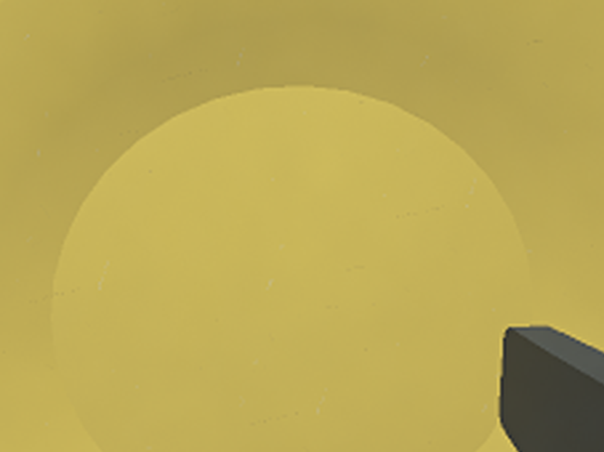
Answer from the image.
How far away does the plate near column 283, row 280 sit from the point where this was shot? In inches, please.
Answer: 9 in.
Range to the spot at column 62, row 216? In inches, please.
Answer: 9 in.
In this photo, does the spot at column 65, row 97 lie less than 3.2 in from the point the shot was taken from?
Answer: Nope.
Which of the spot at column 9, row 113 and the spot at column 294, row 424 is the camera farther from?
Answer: The spot at column 294, row 424.
